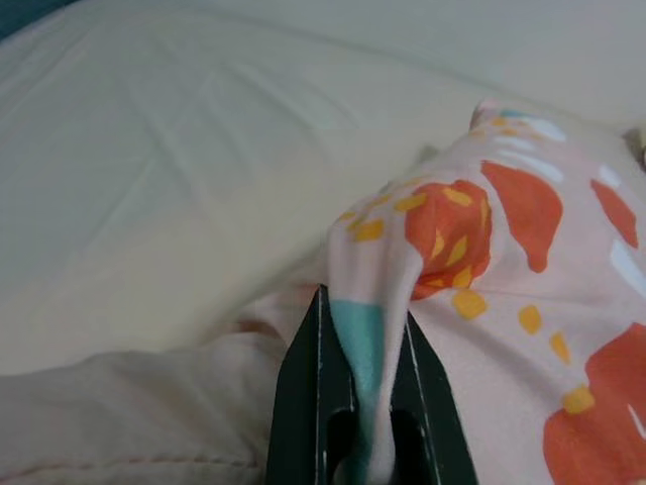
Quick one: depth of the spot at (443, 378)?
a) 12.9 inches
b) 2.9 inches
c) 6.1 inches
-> b
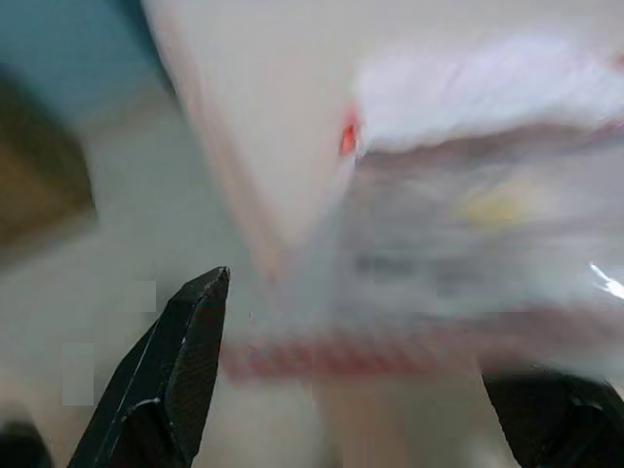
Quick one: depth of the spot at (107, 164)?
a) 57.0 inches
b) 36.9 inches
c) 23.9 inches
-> b
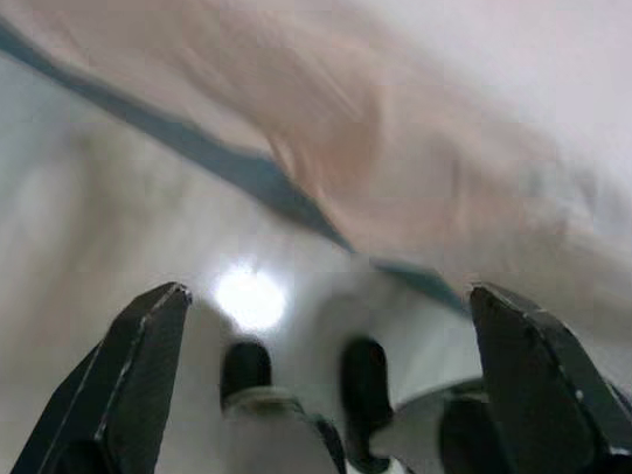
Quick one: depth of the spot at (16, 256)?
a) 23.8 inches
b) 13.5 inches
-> a
